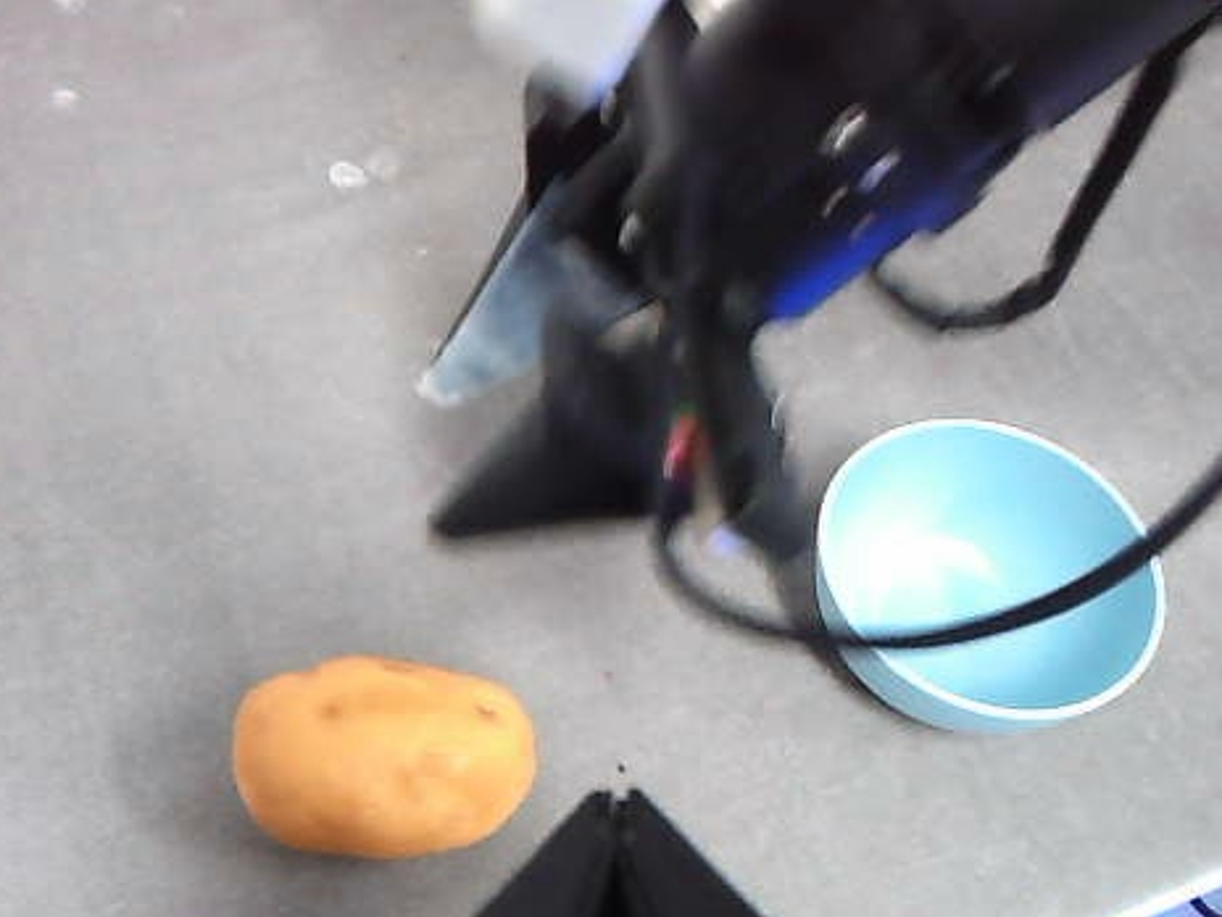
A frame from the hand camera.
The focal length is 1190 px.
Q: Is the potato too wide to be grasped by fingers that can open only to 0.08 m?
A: No.
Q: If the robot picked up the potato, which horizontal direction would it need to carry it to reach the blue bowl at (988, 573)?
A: Right.
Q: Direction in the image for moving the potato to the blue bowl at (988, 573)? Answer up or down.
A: Up.
